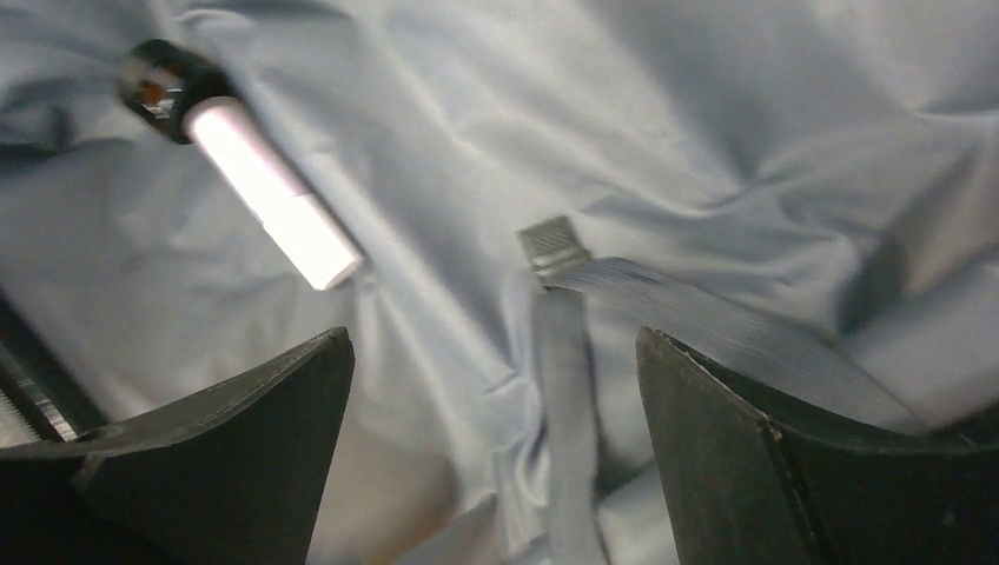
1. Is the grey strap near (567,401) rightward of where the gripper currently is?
Yes.
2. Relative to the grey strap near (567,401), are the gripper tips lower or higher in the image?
Higher.
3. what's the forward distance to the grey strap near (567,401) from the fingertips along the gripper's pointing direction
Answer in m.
0.025
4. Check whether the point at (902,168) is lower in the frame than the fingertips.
No.
